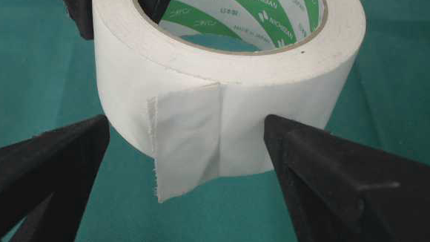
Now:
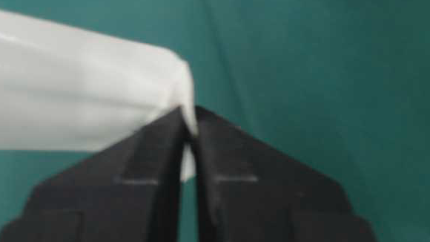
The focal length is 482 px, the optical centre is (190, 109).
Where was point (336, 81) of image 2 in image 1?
out of view
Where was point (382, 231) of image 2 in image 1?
out of view
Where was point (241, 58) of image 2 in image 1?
[411, 125]
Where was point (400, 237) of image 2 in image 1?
out of view
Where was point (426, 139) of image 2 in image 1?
out of view
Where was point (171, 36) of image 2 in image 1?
[348, 93]
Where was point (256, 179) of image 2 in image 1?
on the gripper
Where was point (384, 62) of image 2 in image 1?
out of view
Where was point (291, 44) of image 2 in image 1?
out of view
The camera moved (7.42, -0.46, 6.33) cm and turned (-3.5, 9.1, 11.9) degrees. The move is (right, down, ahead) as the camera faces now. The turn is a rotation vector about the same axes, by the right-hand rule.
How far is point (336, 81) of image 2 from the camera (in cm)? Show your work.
In image 1: out of view, so can't triangulate
Depth: about 32.4 cm
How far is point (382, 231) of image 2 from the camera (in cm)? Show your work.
In image 1: out of view, so can't triangulate
Depth: about 25.8 cm
